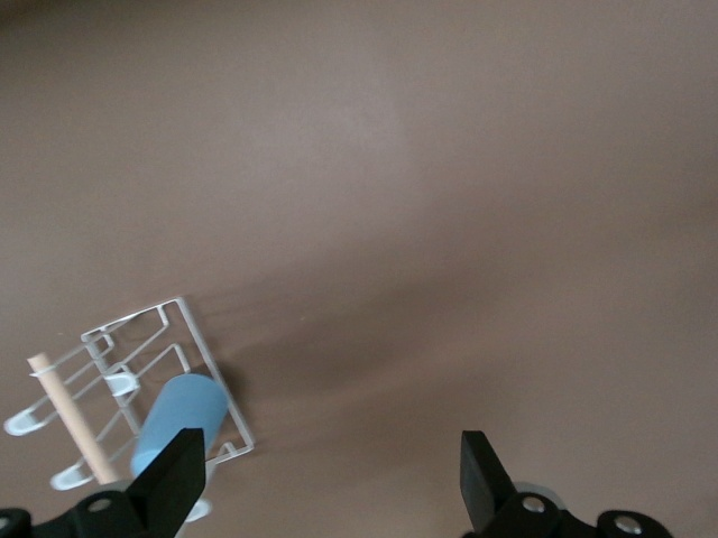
Prompt: At what distance from the camera does the spot at pixel (263, 31) appear?
A: 989 millimetres
B: 488 millimetres
C: 240 millimetres
D: 118 millimetres
Response: B

Prompt: What distance separates the spot at pixel (263, 31) from the spot at pixel (678, 95)?
A: 498 millimetres
B: 3520 millimetres
C: 956 millimetres
D: 1834 millimetres
Response: A

Prompt: Camera distance of the spot at pixel (86, 391)?
A: 286 millimetres
B: 566 millimetres
C: 1120 millimetres
Response: B

Prompt: Between the spot at pixel (221, 91) and the spot at pixel (356, 293), what's the distance?
A: 287 millimetres
B: 80 millimetres
C: 42 millimetres
D: 152 millimetres
Response: A

Prompt: Camera distance of the spot at pixel (8, 229)?
A: 356 millimetres
B: 167 millimetres
C: 244 millimetres
D: 519 millimetres
Response: D

Prompt: Please tell me the depth of the spot at pixel (678, 95) as seen from the camera.
A: 521 millimetres
B: 124 millimetres
C: 254 millimetres
Response: A

Prompt: Estimate the distance between the camera and the spot at pixel (221, 91).
A: 241 millimetres
B: 499 millimetres
C: 718 millimetres
D: 346 millimetres
Response: B

